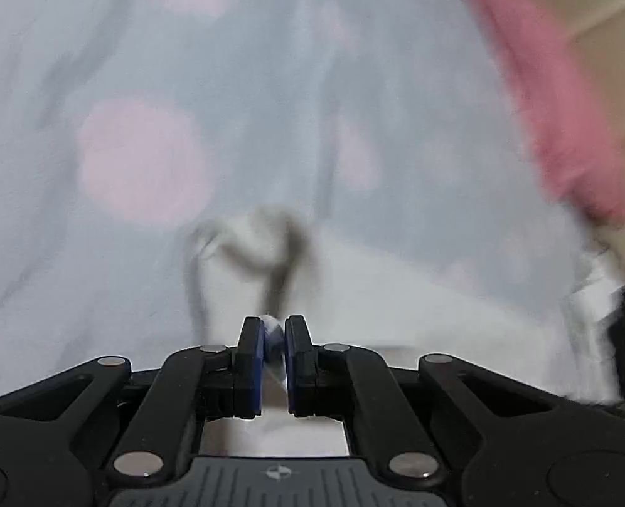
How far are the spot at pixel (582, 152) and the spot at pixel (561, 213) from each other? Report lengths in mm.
Approx. 153 millimeters
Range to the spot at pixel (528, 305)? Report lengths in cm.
Approx. 57.8 centimeters
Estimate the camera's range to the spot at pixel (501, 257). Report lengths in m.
Approx. 0.547 meters
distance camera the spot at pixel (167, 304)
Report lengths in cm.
Approx. 19.7 centimeters
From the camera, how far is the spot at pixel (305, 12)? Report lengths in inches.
Approx. 15.1 inches
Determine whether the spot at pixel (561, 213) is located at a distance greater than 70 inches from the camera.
No
